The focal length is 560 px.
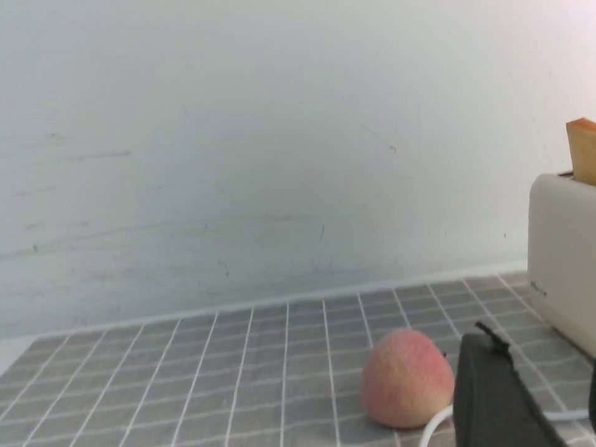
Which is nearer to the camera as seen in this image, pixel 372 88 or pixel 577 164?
pixel 577 164

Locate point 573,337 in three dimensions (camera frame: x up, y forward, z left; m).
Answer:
(-0.103, 0.496, -0.250)

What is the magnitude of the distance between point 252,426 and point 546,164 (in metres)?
0.552

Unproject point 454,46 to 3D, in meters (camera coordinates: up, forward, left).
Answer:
(0.223, 0.704, -0.197)

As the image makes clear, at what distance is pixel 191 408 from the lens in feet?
1.624

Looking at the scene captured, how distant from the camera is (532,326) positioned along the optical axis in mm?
586

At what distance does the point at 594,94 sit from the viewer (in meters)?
0.736

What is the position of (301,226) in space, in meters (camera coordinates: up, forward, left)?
(-0.005, 0.755, -0.005)

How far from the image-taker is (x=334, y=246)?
76.9cm

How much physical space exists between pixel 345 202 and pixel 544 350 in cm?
32.0

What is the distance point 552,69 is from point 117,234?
0.601 meters

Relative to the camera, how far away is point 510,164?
0.765 metres

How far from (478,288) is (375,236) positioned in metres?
0.156

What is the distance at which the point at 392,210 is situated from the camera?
76.7 centimetres

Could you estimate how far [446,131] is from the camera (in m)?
0.742

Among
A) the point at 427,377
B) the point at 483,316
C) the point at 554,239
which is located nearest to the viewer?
the point at 427,377

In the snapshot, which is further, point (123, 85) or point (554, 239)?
point (123, 85)

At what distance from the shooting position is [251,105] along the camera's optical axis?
2.292 ft

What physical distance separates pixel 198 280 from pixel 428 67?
1.331 feet

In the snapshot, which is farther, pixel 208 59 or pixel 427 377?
pixel 208 59

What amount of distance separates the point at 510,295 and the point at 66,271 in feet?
1.816

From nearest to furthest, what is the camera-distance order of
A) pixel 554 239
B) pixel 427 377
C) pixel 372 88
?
pixel 427 377 → pixel 554 239 → pixel 372 88

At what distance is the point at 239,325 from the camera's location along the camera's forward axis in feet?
2.137
